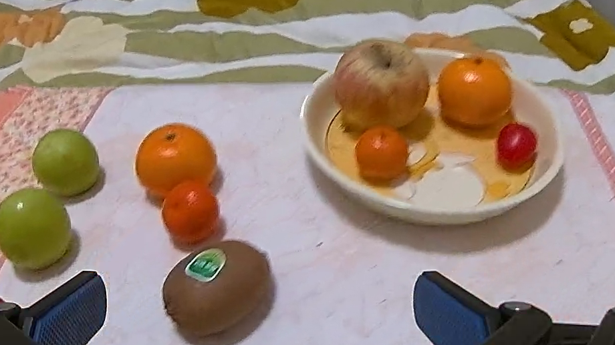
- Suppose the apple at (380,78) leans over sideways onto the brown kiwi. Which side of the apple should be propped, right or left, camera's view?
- Left
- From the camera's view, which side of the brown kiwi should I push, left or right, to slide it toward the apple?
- Left
